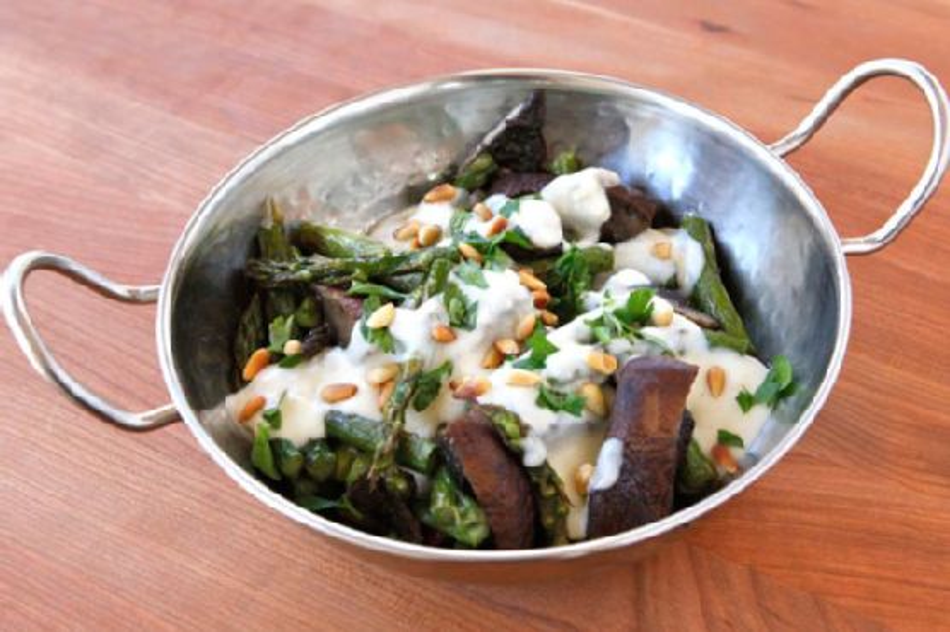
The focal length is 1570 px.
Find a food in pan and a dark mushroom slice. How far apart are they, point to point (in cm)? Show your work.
Food in pan: at (499, 359), depth ~ 53.0 cm
Dark mushroom slice: at (639, 446), depth ~ 49.0 cm
Difference in the image plane ~ 5.0 cm
Depth difference = 53.0 - 49.0 = 4.0 cm
Distance = sqrt(difference in the image plane**2 + depth difference**2) = sqrt(5.0**2 + 4.0**2) = 6.4 cm
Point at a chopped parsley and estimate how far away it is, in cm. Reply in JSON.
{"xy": [622, 316], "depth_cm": 52.6}
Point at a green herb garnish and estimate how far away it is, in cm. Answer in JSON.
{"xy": [771, 386], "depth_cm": 53.3}
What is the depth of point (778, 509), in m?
0.537
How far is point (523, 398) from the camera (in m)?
0.502
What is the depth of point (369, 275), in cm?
56.9
